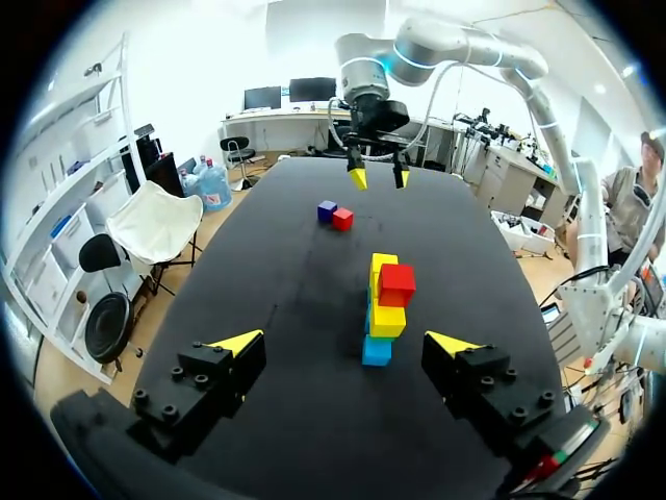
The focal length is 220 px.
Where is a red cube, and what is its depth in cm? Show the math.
Position in the image: (396, 276)
Opposite edges: (395, 306), (398, 265)
Span in pixels = √((398 - 395)² + (306 - 265)²) = 41 px
Actual span ≈ 4.1 cm
Distance = focal length × actual span / span in pixels = 220 × 4.1 / 41 = 22.0 cm
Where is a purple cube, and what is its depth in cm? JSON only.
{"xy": [327, 207], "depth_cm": 44.0}
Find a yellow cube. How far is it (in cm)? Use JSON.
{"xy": [387, 320], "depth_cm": 19.8}
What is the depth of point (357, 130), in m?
0.362
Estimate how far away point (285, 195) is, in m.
0.538
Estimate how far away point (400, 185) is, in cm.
41.3
